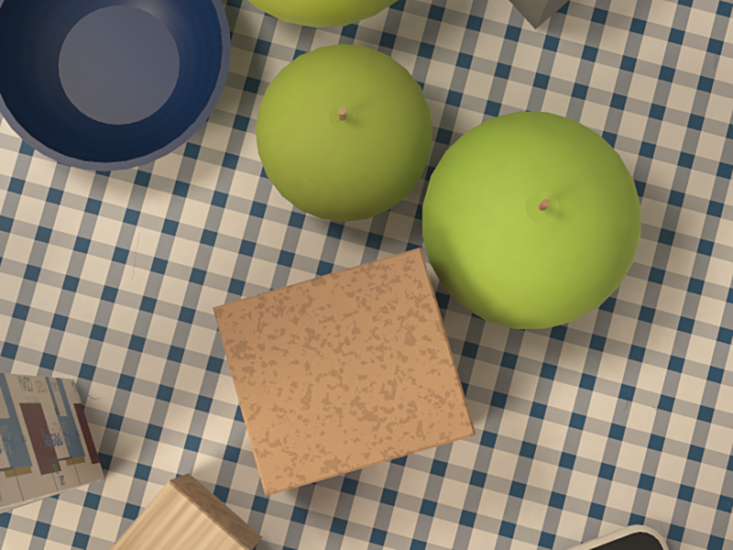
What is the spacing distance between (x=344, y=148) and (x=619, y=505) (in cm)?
16.9

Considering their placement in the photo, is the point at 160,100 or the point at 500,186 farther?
the point at 160,100

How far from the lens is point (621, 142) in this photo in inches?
21.72

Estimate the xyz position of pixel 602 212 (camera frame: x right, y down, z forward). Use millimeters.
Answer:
(78, -21, 483)

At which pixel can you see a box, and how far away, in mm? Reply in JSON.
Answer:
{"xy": [344, 371], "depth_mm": 477}

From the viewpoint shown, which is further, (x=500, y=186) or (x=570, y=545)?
(x=570, y=545)

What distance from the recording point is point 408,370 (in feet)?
1.56

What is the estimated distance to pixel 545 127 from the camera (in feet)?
1.61

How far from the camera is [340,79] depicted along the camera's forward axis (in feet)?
1.63

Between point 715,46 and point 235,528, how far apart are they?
25.4cm

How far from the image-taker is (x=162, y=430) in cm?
54.3

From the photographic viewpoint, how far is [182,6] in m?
0.55

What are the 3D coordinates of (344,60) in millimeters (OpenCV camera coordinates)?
(-8, -74, 502)

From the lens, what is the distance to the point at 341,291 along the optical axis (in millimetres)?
479

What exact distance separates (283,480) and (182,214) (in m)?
0.12

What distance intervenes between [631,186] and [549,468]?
11.3cm

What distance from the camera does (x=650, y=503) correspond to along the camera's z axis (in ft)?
1.77
